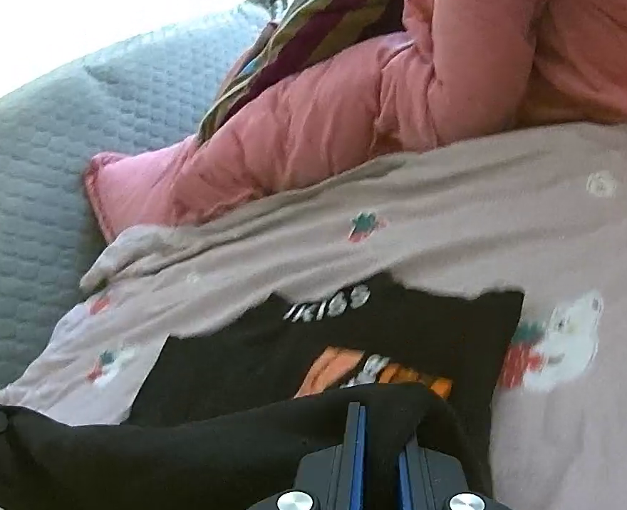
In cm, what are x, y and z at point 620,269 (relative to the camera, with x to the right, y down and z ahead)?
(23.8, 0.5, 28.1)

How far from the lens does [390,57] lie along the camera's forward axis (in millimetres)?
589

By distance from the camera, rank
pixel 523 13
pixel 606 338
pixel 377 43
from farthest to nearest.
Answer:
pixel 377 43 > pixel 523 13 > pixel 606 338

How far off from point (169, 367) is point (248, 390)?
13.5 cm

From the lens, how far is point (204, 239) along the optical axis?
30.05 inches

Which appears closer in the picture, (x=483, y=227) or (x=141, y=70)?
(x=483, y=227)

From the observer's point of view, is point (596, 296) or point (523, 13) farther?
point (523, 13)

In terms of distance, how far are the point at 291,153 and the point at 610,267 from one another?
1.615 ft

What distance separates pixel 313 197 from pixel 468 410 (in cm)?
45.9

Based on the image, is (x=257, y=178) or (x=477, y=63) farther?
(x=257, y=178)

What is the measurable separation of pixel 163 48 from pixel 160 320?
1101 mm

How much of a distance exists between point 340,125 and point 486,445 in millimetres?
500

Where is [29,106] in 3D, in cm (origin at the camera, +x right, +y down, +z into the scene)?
(-75.7, -40.8, 92.9)

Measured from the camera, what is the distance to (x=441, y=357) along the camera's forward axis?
0.993ft

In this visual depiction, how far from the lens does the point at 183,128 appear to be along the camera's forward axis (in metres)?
1.290

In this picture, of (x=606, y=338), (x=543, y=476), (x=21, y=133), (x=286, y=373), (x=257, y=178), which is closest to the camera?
(x=543, y=476)

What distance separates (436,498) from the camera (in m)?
0.073

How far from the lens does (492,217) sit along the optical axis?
0.432m

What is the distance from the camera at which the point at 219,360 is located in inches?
17.00

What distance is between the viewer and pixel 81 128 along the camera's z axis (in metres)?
1.031

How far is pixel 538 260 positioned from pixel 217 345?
1.089 ft

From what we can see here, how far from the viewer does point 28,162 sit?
2.965ft

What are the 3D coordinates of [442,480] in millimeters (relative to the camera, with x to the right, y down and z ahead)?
(26, 47, 79)
